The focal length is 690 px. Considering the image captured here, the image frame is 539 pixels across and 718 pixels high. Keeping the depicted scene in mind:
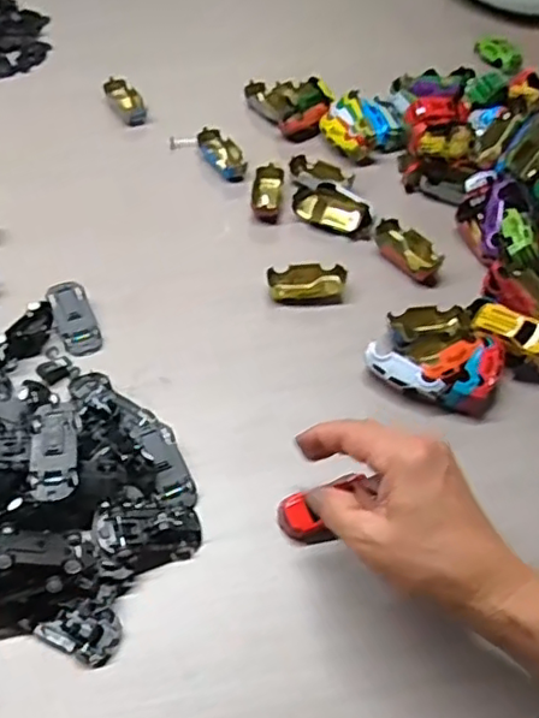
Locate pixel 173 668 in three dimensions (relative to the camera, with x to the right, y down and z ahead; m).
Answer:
(-0.054, 0.176, 0.375)

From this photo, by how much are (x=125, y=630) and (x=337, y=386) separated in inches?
9.36

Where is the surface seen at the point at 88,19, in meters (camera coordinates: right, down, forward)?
(-0.220, -0.404, 0.874)

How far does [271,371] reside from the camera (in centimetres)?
53.4

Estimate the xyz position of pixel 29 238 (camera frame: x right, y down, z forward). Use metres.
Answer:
(-0.209, -0.103, 0.605)

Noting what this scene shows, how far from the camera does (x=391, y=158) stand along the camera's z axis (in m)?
0.715

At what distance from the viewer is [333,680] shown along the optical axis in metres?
0.382

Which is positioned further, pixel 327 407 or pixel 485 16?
pixel 485 16

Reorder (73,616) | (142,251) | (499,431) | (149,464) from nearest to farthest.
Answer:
(73,616), (149,464), (499,431), (142,251)

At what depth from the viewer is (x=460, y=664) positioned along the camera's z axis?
387 millimetres

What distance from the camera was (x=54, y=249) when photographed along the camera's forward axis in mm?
594

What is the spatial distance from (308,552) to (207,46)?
0.650 meters

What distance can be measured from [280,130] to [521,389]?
1.194ft

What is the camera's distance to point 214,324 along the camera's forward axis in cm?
55.8

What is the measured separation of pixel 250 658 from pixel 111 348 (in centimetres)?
25.9

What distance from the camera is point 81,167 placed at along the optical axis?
679 millimetres

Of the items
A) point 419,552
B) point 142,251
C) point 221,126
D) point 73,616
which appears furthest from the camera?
point 221,126

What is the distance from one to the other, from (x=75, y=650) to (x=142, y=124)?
54.3 centimetres

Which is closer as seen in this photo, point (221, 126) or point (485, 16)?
point (221, 126)

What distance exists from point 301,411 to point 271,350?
0.059m

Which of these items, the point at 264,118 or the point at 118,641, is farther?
the point at 264,118

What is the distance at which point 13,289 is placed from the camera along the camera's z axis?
0.560m

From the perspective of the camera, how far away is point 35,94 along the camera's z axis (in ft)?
2.511
